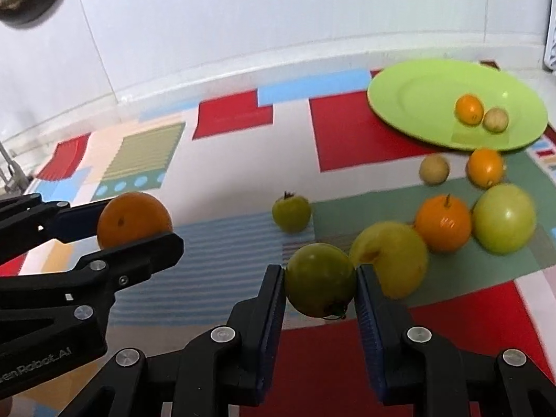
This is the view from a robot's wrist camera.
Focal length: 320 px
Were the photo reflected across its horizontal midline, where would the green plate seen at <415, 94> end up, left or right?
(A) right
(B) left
A
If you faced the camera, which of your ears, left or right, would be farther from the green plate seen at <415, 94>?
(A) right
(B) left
A
